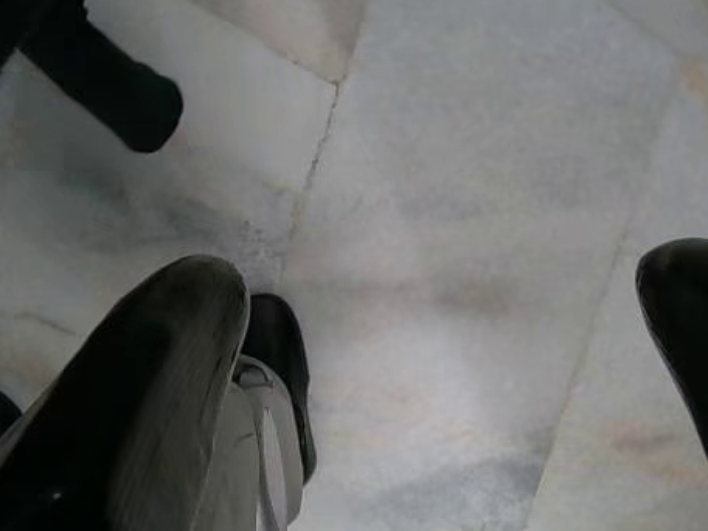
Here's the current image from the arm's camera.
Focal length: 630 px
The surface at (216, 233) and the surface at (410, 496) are 33 centimetres apart.
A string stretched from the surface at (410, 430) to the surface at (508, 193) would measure 26 centimetres.
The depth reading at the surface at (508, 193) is 63 centimetres.
